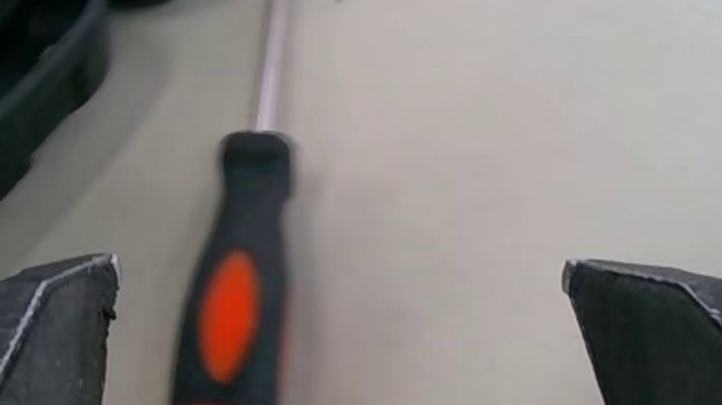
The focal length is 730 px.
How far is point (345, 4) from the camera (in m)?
0.26
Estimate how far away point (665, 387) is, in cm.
8.0
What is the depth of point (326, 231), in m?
0.19
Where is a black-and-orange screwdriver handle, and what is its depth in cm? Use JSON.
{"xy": [227, 370], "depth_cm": 15.3}
